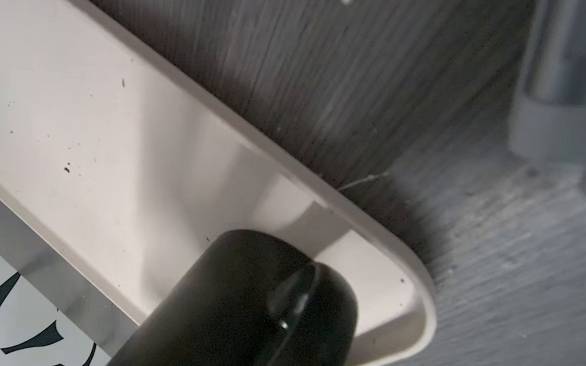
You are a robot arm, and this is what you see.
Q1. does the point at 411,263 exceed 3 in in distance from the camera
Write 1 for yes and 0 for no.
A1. 1

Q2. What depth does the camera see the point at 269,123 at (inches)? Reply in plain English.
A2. About 4.9 in from the camera.

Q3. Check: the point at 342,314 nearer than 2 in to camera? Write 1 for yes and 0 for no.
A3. 0

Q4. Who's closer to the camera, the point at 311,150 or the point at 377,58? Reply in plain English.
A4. That would be the point at 377,58.

